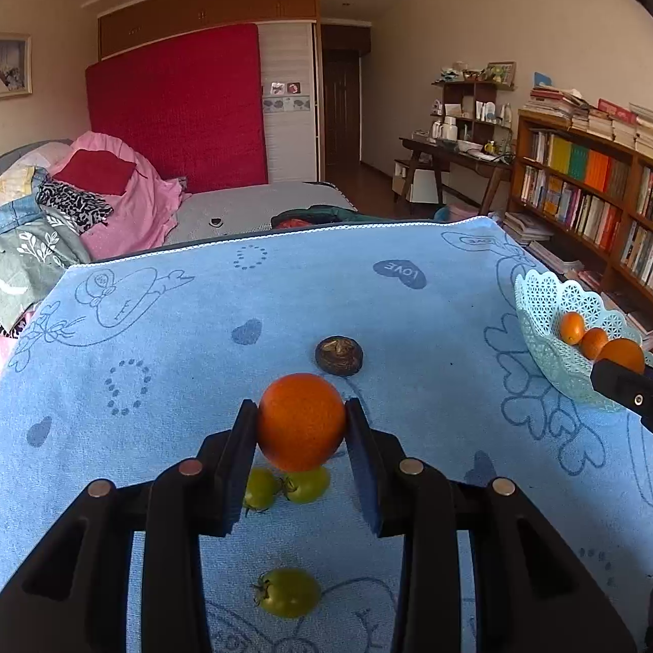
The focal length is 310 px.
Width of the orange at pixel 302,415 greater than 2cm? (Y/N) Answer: Y
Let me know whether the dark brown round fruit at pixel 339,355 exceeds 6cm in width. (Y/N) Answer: N
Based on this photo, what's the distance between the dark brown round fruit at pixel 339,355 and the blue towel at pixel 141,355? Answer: 19.4cm
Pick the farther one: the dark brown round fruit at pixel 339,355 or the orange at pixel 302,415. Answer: the dark brown round fruit
